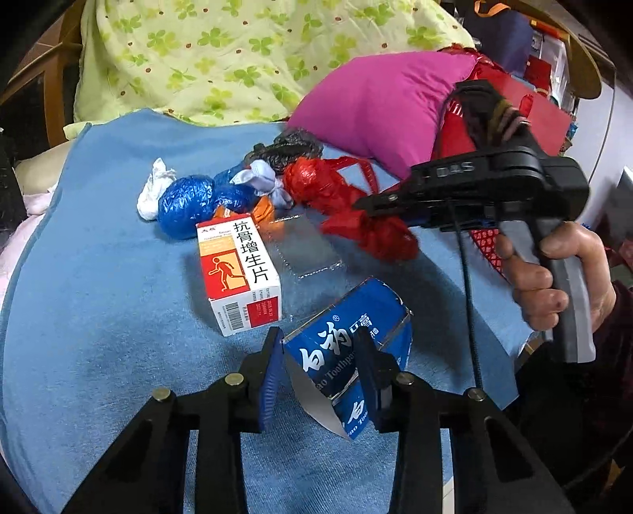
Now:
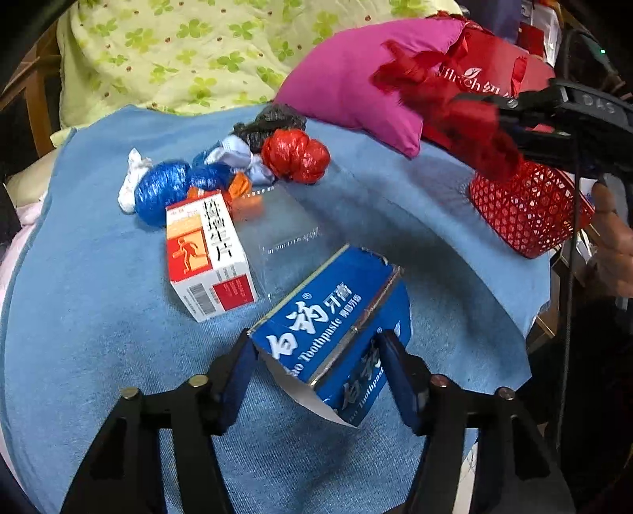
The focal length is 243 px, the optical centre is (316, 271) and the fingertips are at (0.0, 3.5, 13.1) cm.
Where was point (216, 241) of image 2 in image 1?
[252, 264]
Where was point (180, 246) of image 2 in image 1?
[216, 264]
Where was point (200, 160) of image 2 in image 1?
[224, 179]
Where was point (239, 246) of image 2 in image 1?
[274, 272]
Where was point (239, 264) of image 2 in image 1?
[274, 287]
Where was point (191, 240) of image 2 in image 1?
[226, 260]
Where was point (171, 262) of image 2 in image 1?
[207, 279]
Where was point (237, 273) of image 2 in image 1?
[271, 295]
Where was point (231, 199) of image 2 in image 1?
[256, 222]
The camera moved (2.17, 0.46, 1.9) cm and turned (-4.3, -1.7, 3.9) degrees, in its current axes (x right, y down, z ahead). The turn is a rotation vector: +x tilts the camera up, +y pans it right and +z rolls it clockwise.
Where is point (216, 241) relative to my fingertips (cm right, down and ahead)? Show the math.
Same point in image 1: (252, 264)
Lens distortion: too large to triangulate
Depth ≈ 13.6 cm
Right of the camera ≈ -5.9 cm
Down from the camera ≈ -1.8 cm
From the fingertips = (right, down, depth) - fingertips = (-5.9, -1.8, 13.6) - (0.0, 3.5, 13.1) = (-5.9, -5.3, 0.5) cm
Between the fingers? no
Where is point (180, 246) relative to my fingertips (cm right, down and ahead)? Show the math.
Same point in image 1: (216, 264)
Lens distortion: too large to triangulate
Depth ≈ 13.3 cm
Right of the camera ≈ -8.3 cm
Down from the camera ≈ -1.6 cm
From the fingertips = (right, down, depth) - fingertips = (-8.3, -1.6, 13.3) - (0.0, 3.5, 13.1) = (-8.3, -5.1, 0.2) cm
Between the fingers? no
